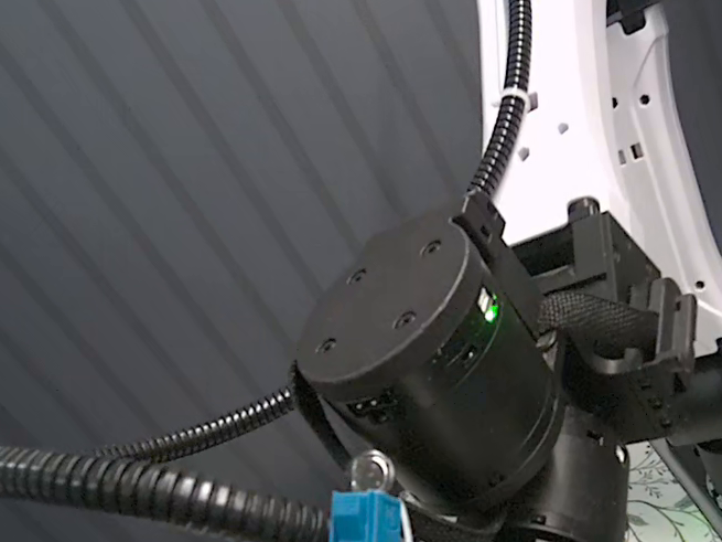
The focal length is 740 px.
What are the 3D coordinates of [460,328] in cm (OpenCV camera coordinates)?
(2.6, 1.5, 18.8)

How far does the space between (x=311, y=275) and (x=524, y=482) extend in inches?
23.10

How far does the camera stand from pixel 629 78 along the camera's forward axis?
41.9 centimetres

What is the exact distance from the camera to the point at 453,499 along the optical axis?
0.20 m

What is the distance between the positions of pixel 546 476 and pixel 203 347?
0.62 m

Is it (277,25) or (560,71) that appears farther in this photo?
(277,25)

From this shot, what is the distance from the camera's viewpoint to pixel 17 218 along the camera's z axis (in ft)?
2.46

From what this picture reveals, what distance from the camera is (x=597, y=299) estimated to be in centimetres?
26.0

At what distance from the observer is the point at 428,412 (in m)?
0.19

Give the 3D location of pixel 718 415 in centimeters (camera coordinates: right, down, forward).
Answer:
(23.3, 8.8, 45.0)

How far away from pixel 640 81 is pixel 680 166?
0.05 m

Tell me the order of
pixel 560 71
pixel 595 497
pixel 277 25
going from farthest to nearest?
pixel 277 25, pixel 560 71, pixel 595 497

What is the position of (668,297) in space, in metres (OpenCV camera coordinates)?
(0.114, 0.010, 0.265)

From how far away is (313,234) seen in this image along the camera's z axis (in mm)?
768

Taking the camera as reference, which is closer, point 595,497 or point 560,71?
point 595,497

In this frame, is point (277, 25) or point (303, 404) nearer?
point (303, 404)

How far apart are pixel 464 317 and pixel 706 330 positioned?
309mm

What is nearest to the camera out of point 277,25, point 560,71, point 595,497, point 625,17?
point 595,497

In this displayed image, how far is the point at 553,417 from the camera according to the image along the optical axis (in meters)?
0.21

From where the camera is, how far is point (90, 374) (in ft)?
2.63

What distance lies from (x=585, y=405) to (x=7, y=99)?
0.63 metres

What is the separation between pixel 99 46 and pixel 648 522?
59.9 cm

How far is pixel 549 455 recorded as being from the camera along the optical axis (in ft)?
0.68
